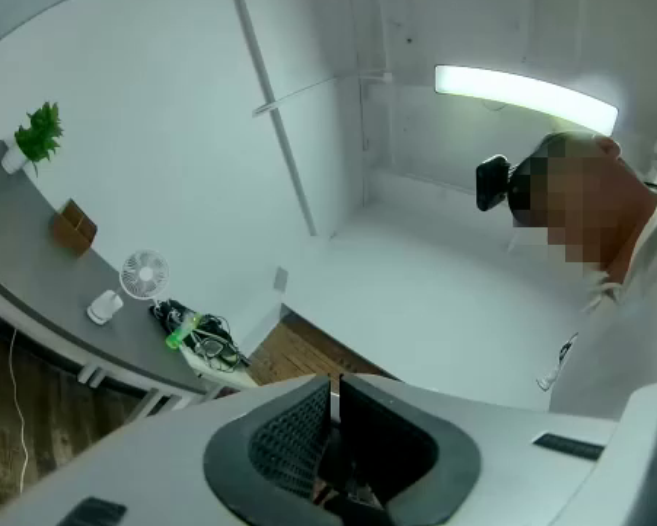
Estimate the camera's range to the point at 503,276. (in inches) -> That's 72.6 inches.
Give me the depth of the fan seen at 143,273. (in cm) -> The depth is 52.9 centimetres.
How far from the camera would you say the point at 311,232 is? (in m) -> The camera is 2.257 metres from the point at 311,232.
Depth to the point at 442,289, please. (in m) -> Its depth is about 1.893 metres.
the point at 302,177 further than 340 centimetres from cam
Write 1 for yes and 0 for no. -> 0
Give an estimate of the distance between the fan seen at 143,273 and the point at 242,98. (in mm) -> About 1241 millimetres, straight-line.
